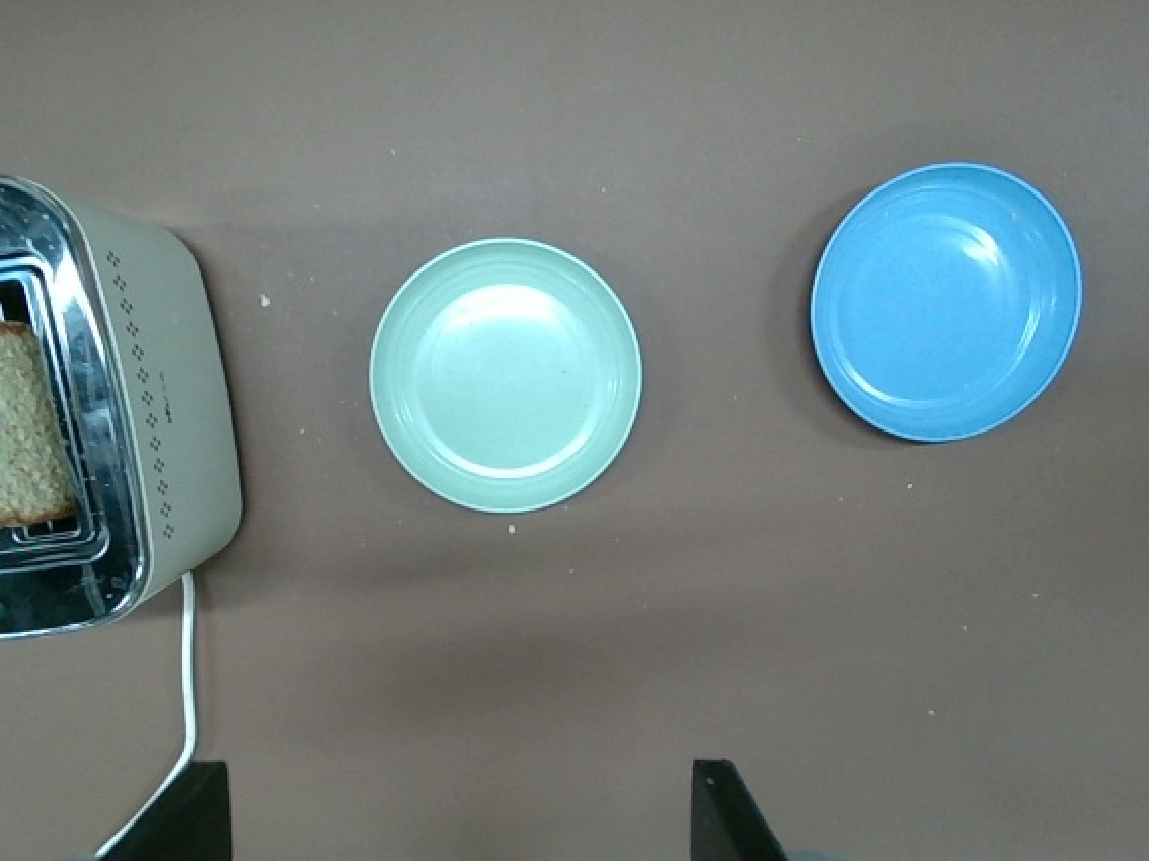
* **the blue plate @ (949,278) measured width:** 0.198 m
